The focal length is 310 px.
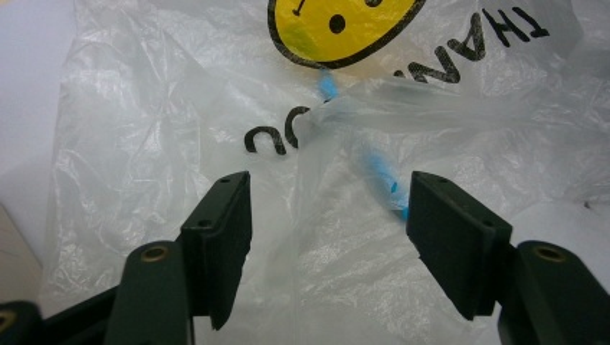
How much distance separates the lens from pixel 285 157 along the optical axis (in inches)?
8.00

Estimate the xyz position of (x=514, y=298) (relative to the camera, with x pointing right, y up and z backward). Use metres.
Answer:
(0.044, -0.026, -0.064)

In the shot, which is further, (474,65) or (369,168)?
(474,65)

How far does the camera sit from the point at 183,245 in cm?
7.0

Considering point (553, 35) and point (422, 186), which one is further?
point (553, 35)

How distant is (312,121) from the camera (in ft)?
0.709

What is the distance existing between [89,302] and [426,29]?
0.289 meters

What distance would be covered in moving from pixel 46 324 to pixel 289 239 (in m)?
0.128

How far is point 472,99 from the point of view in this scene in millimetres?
227

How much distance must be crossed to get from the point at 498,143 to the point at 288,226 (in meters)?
0.152

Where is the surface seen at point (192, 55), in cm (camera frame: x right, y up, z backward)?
(-8.9, 9.3, -24.6)

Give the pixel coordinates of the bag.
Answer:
[374, 108]

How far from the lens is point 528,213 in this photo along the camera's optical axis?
0.610 feet

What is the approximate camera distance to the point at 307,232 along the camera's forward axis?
0.180 metres

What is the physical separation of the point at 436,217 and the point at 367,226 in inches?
3.77

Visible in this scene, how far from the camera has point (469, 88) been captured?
9.13 inches

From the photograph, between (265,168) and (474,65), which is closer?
(265,168)

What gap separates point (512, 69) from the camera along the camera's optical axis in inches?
9.57
